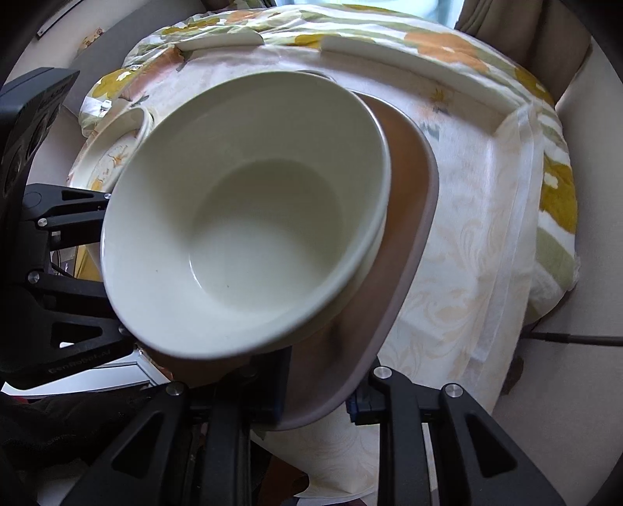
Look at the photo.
Q1. Estimate how far from the lens the surface at (x=250, y=140) is.
A1. 11.9 centimetres.

Q2. Compare the depth of the surface at (x=445, y=428) and the surface at (x=494, y=215). Which is farther?
A2. The surface at (x=494, y=215).

Q3. How far from the camera would you say the surface at (x=498, y=207) is?
A3. 14.7 centimetres.

Q4. How far is the surface at (x=192, y=81) from me, looking through this camera?
A4. 25.7 centimetres.

Q5. What depth would a depth sensor at the camera report for the surface at (x=499, y=202)?
A5. 14.7 centimetres.

Q6. How far into the scene is the surface at (x=229, y=395), counting from the camera?
A6. 6.7 centimetres.

Q7. What is the direct line distance between the surface at (x=498, y=207) and the surface at (x=494, y=215)?
A7. 0.8 centimetres.

